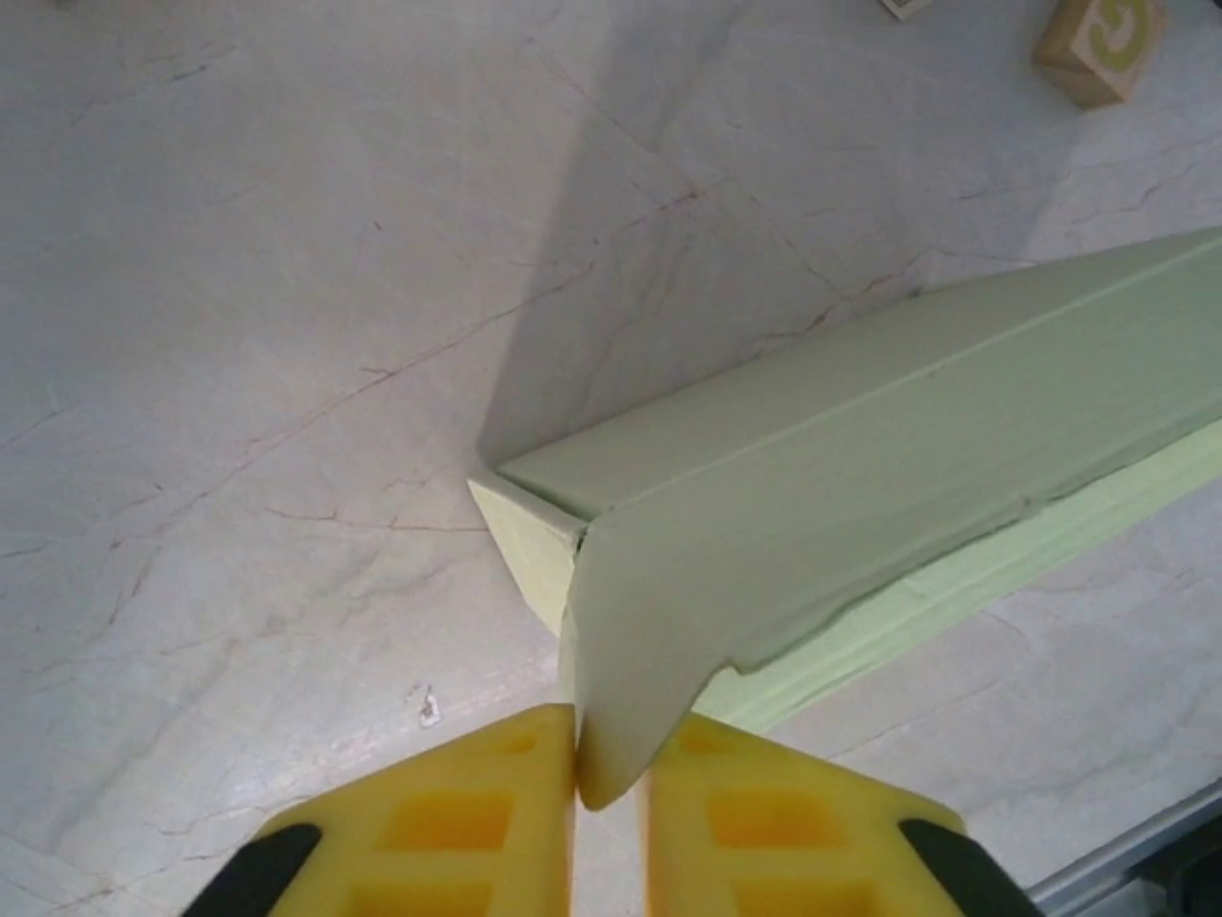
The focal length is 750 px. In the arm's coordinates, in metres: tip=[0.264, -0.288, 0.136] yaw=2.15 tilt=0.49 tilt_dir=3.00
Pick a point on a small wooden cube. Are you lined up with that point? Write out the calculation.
Small wooden cube: at (1096, 46)
Going straight down, the gripper lands at: (459, 552)
Gap right in the image ~ 0.193 m
Gap up in the image ~ 0.146 m
Image right, in the arm's axes = (cos(yaw), sin(yaw)) = (cos(2.15), sin(2.15)) = (-0.547, 0.837)
Image up, in the arm's axes = (-sin(yaw), cos(yaw)) = (-0.837, -0.547)
Move = gap right * image right + gap up * image up = 0.193 * (-0.547, 0.837) + 0.146 * (-0.837, -0.547) = (-0.228, 0.082) m
New position = tip + move = (0.264, -0.288) + (-0.228, 0.082) = (0.036, -0.206) m
Length of the move = sqrt((-0.228)**2 + 0.082**2) = 0.242 m
Lined up (within 0.02 m)? 0.242 >= 0.02, so no
